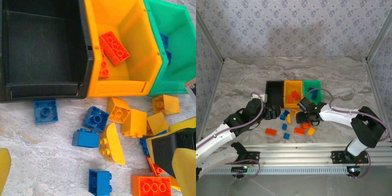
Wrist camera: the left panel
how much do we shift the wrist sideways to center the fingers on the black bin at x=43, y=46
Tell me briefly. About 0.083 m left, I think.
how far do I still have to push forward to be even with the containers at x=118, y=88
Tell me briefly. 0.178 m ahead.
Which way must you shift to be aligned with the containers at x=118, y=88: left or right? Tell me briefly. Right, that's it.
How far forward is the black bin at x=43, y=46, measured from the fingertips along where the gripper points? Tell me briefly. Around 0.222 m to go.
